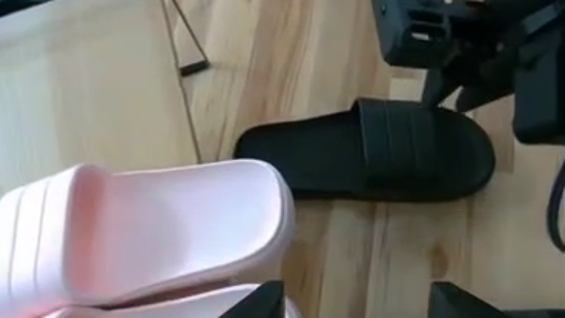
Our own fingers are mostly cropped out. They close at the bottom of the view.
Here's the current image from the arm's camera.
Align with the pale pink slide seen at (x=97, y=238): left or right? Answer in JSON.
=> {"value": "left"}
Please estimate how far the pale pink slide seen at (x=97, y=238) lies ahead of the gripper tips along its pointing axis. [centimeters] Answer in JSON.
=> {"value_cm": 22.0}
